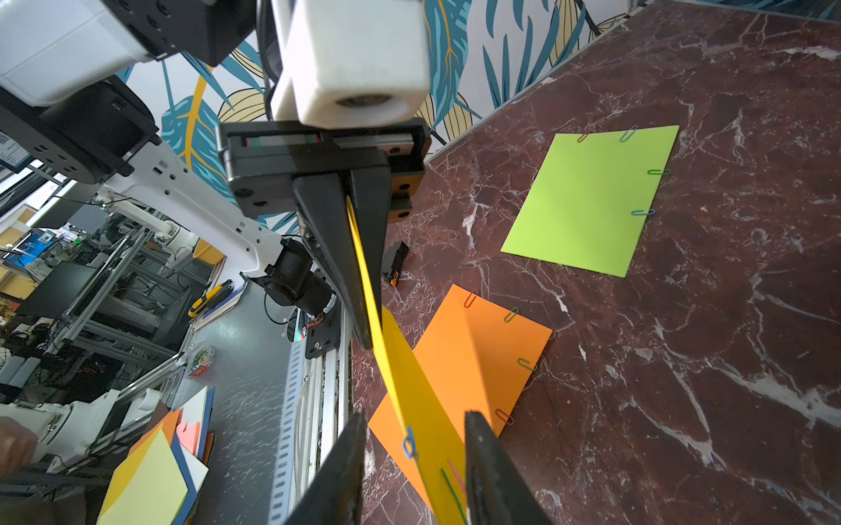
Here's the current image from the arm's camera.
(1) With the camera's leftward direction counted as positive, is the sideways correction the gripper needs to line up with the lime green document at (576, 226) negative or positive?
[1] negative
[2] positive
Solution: 1
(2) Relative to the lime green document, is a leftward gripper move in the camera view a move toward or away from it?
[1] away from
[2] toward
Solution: 1
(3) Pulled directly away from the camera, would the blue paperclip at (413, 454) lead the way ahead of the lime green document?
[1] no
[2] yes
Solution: 1
